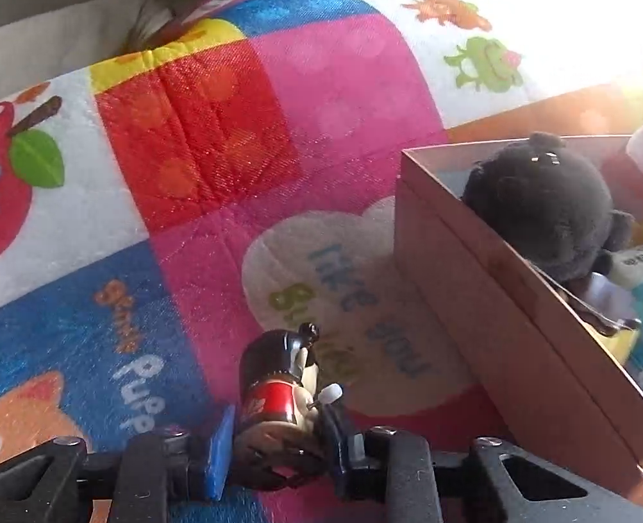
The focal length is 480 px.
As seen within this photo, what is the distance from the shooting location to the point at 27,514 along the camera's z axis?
0.058 m

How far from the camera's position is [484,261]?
0.186 meters

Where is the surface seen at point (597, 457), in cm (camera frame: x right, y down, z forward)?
(8.9, 5.9, 12.5)

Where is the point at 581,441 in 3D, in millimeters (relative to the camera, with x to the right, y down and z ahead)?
(87, 57, 133)

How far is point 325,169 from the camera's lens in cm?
28.4

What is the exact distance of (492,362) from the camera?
7.44 inches

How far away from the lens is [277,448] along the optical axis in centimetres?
11.7

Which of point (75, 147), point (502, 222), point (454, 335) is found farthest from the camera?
point (75, 147)

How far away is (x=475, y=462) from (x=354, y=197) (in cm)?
21.8

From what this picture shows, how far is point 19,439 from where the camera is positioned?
0.588 ft

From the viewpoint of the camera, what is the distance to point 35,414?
0.192 meters

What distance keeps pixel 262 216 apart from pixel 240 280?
0.040 metres

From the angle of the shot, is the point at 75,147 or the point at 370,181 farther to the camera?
the point at 370,181

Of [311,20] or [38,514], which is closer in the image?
[38,514]

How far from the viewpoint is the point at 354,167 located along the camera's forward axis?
288mm

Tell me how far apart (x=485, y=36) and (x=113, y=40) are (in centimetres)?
66.5

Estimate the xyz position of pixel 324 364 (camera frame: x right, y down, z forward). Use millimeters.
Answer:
(2, 48, 220)

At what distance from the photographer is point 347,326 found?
243mm

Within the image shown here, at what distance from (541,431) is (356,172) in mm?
186

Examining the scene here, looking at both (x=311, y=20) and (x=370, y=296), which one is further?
(x=311, y=20)

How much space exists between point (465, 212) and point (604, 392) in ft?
0.321

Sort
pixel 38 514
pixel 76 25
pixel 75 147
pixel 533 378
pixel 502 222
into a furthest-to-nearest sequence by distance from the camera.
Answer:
pixel 76 25 → pixel 75 147 → pixel 502 222 → pixel 533 378 → pixel 38 514

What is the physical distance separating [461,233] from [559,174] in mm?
51
